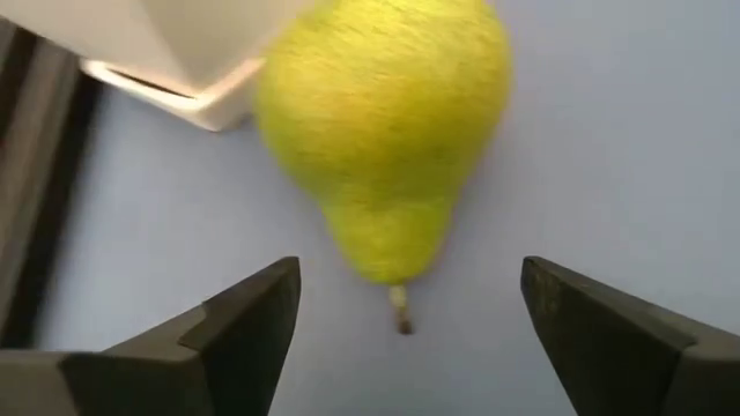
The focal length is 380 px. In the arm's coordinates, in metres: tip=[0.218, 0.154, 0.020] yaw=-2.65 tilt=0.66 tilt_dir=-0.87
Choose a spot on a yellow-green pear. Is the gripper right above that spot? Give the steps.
Yellow-green pear: pixel (382, 138)
Spot straight below the gripper: (409, 280)
Error right in the image ≈ -0.004 m
Error up in the image ≈ 0.033 m
Image right, in the arm's axes = (cos(yaw), sin(yaw)) = (cos(-2.65), sin(-2.65)) = (-0.882, -0.472)
Image up, in the arm's axes = (-sin(yaw), cos(yaw)) = (0.472, -0.882)
Move = error right × image right + error up × image up = -0.004 × (-0.882, -0.472) + 0.033 × (0.472, -0.882) = (0.019, -0.027) m
Target = tip + move = (0.218, 0.154) + (0.019, -0.027) = (0.237, 0.127) m
Distance to move = √(0.019² + (-0.027)²) = 0.033 m
Lined up (within 0.02 m)? 0.033 ≥ 0.02, so no
